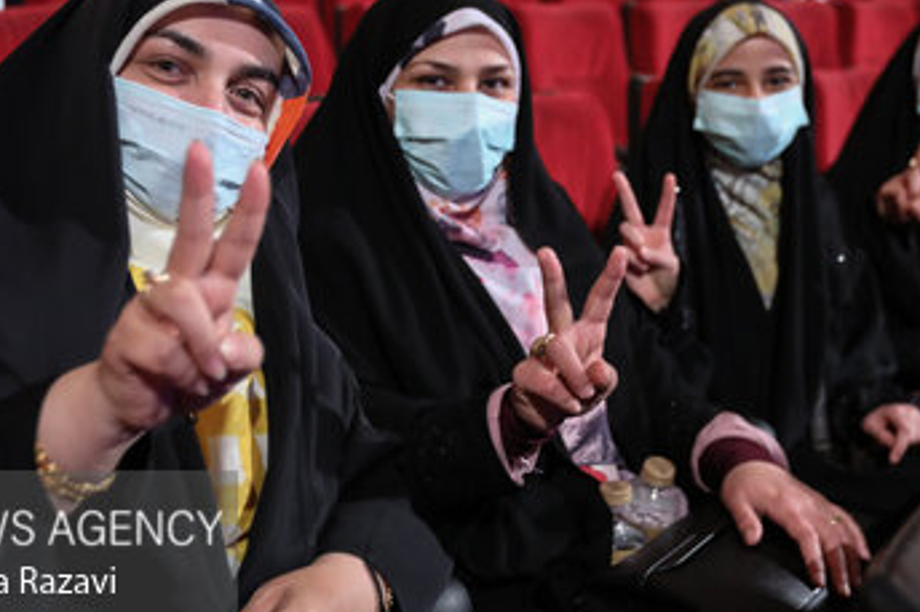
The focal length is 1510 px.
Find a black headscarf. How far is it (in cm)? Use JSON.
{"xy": [728, 289], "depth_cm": 225.5}
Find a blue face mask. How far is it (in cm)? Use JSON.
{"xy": [169, 142], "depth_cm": 141.1}
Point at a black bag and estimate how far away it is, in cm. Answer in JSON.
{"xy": [702, 599], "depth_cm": 152.0}
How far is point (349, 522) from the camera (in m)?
1.53
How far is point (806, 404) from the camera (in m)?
2.21
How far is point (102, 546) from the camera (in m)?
1.25
